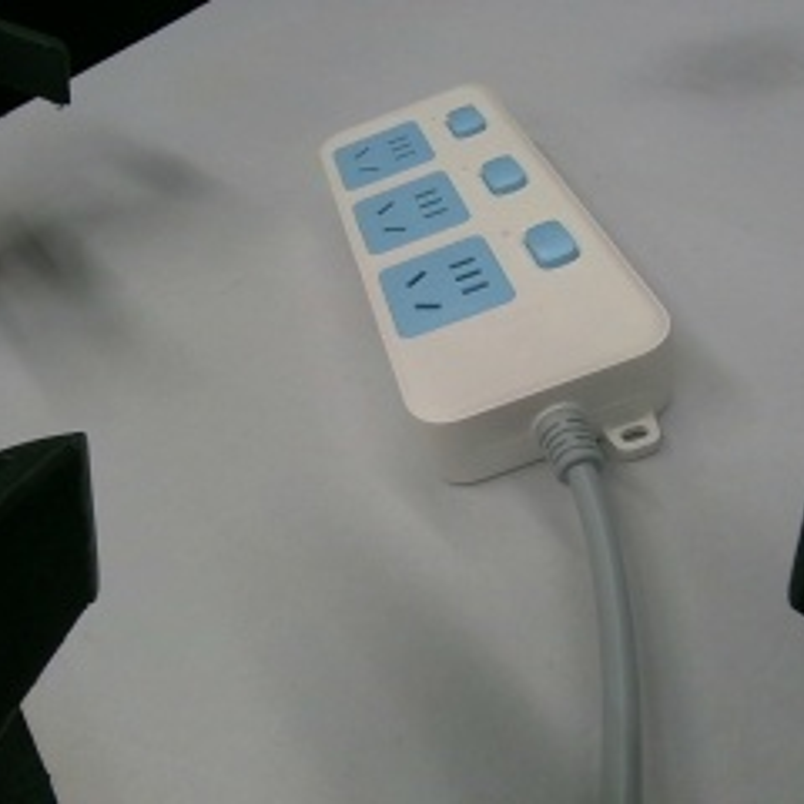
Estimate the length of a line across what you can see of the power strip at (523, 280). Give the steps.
True size ≈ 6.9 cm
Endpoints: (379, 332), (616, 248)
Apparent size = sqrt((616 - 379)^2 + (332 - 248)^2) = 251 px
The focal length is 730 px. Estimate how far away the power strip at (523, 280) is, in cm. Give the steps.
Depth = focal length * true size / apparent size = 730 * 6.9 / 251 = 20.1 cm
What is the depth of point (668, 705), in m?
0.150
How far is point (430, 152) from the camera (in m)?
0.259
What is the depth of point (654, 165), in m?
0.265
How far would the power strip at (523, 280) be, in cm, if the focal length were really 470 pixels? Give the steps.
Depth = focal length * true size / apparent size = 470 * 6.9 / 251 = 12.9 cm
